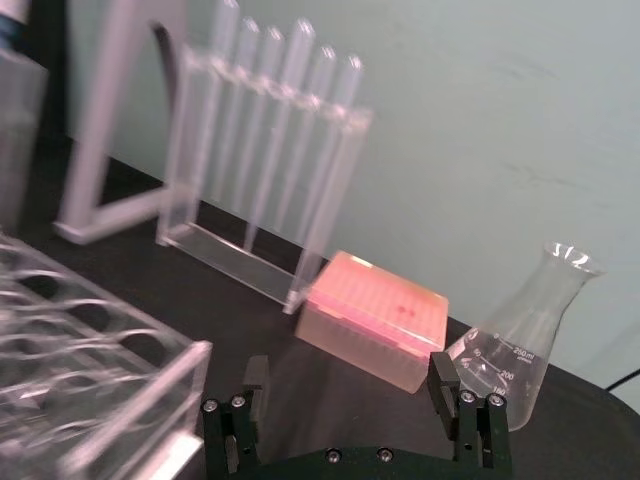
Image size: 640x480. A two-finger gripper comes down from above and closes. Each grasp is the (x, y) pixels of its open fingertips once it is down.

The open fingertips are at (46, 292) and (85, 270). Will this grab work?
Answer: Yes

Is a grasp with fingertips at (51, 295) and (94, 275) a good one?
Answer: Yes

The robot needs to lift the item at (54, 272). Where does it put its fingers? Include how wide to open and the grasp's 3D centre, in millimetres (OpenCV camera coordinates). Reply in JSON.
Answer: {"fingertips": [[43, 292], [86, 270]], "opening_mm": 39, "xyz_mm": [-203, 32, 312]}

